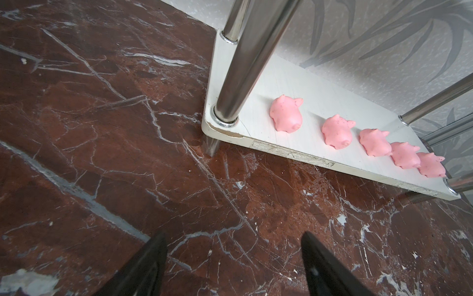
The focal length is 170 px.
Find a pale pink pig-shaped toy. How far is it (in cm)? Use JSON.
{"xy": [284, 113], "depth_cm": 18.5}
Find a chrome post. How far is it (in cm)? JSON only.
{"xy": [270, 15], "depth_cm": 9.8}
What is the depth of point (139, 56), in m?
0.26
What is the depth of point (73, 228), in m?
0.14
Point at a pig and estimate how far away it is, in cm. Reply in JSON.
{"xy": [335, 127], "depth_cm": 21.6}
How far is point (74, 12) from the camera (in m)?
0.25
